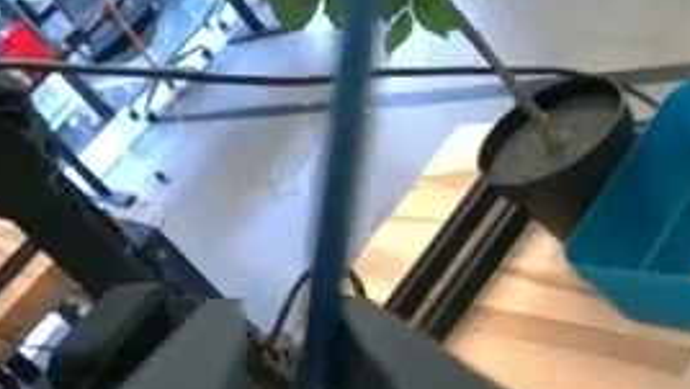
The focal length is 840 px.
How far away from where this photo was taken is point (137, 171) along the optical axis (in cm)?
454.3

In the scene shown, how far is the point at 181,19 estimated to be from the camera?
14.865ft

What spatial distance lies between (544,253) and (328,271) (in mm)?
649

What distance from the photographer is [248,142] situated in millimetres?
3889

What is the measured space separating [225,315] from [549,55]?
2.827 metres

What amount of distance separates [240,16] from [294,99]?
125.5 cm

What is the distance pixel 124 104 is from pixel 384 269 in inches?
161.14

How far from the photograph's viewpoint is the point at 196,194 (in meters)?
3.803

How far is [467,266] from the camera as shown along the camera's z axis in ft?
2.451

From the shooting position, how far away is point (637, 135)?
2.175ft

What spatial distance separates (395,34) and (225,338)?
0.502 metres

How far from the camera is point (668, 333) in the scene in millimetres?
598

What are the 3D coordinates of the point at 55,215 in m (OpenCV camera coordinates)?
(-0.190, 0.013, 0.529)

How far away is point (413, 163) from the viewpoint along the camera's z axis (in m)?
2.853

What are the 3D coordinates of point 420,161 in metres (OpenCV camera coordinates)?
(0.237, -0.111, 2.830)

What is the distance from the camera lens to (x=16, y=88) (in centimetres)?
51.7

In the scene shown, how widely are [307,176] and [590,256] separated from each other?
2648 millimetres

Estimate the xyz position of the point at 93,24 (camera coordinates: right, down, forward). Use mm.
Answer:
(-1337, -905, 4309)
